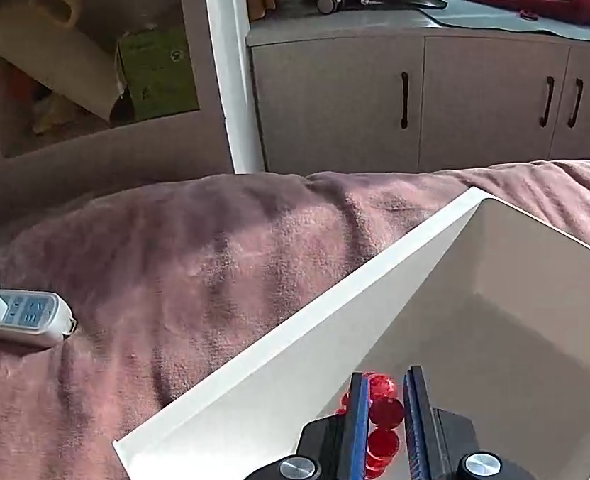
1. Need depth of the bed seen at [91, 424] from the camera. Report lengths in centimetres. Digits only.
29.5
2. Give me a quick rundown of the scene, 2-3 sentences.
The gripper is reaching into an open white box, with shiny red beads at its fingertips. The box sits on a pinkish, fuzzy cover, and a white device is at the left edge. Behind that are grey cabinets with dark handles and a green item on the left.
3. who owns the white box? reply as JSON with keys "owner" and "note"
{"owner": null, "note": "can't tell who owns it from a photo"}
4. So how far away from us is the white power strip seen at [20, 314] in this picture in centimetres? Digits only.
39.1
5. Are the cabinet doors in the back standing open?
No, they're shut.
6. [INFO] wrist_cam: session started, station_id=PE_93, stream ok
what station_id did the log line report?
The log reports station_id PE_93.
